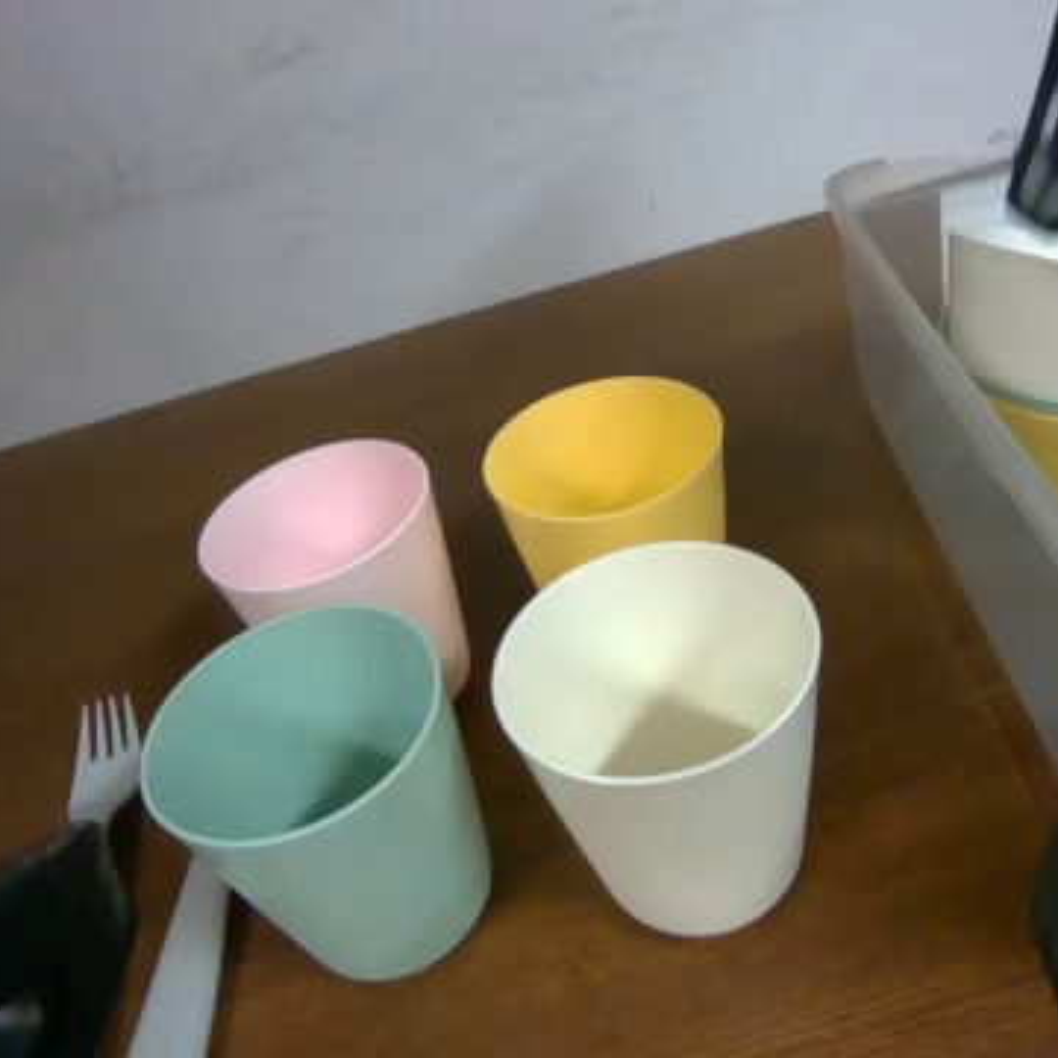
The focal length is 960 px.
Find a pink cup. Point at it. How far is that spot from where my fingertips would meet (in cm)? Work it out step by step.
Where the fingertips would meet: at (584, 869), depth ≈ 9.5 cm
Pink cup: at (324, 539), depth ≈ 34.1 cm
Forward = object depth - fingertip depth = 34.1 - 9.5 = 24.6 cm
Right of the fingertips ≈ -9.5 cm
Down from the fingertips ≈ -3.1 cm
Distance = sqrt(forward^2 + right^2 + down^2) = sqrt(24.6^2 + (-9.5)^2 + (-3.1)^2) = 26.6 cm
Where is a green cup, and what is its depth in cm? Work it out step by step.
Position in the image: (310, 789)
Edge pixels: (209, 655), (484, 903)
Apparent size = sqrt((484 - 209)^2 + (903 - 655)^2) = 370 px
Real size ≈ 10.3 cm
Distance = focal length * real size / apparent size = 960 * 10.3 / 370 = 26.7 cm
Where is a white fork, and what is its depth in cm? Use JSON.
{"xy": [107, 739], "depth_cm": 36.7}
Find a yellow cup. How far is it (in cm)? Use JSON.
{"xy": [603, 459], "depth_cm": 33.7}
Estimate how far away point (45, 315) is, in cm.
56.3
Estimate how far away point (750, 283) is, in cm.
55.6
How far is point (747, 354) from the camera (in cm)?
49.5
